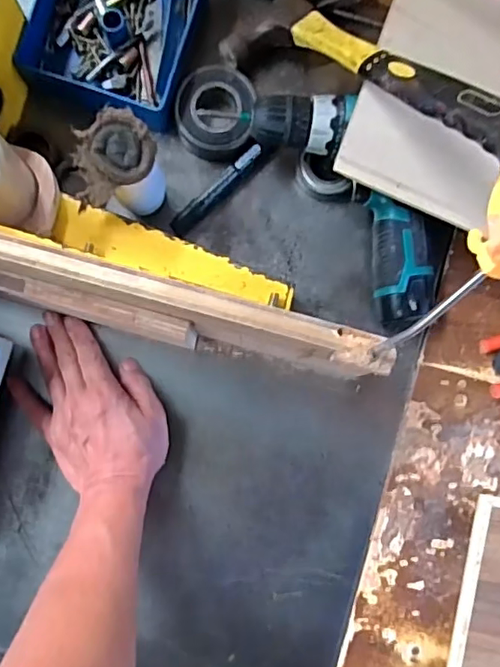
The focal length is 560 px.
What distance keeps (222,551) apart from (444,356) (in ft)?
0.92

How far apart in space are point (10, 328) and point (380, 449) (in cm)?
36.4

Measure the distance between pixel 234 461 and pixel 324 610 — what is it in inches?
6.56

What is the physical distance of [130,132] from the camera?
0.45m

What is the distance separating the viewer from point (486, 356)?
1.727ft

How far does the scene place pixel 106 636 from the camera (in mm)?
325

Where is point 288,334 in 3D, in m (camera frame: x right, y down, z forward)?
(0.027, 0.002, 0.393)

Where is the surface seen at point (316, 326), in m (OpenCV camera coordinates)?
(0.047, -0.003, 0.394)

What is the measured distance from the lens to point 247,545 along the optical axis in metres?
0.50

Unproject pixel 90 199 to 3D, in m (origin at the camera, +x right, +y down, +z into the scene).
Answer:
(-0.129, -0.105, 0.468)

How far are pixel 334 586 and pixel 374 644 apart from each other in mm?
69

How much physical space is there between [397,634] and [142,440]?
305 mm

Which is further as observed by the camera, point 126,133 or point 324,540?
point 324,540

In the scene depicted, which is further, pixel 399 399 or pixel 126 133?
pixel 399 399

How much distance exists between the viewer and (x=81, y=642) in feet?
1.01

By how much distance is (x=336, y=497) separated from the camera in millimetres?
510

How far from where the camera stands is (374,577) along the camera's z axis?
0.50 metres

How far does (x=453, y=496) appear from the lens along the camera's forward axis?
0.51m

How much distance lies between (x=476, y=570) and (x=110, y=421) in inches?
14.26

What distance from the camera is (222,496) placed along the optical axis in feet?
1.65
